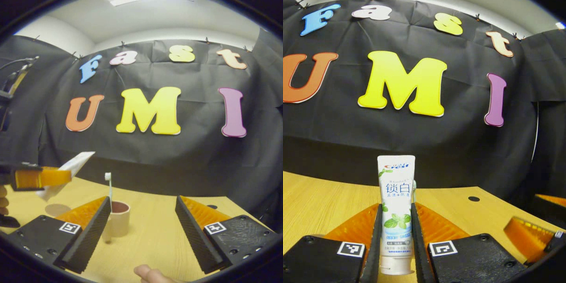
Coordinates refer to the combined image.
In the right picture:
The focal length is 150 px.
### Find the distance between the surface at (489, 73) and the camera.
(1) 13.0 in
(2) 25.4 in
2

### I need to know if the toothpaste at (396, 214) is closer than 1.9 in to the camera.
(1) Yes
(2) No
2

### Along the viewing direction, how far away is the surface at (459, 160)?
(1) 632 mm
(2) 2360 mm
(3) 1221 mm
1

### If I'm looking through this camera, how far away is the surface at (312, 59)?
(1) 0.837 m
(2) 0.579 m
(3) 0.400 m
3

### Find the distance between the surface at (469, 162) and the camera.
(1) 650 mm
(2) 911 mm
1

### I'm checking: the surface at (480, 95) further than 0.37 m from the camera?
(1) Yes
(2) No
1

